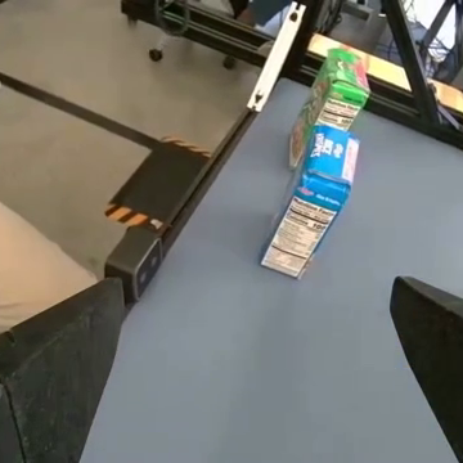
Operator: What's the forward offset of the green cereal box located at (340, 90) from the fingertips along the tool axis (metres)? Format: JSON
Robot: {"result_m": 0.341}
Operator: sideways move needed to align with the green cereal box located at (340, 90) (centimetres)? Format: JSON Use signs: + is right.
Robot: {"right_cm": 10.2}
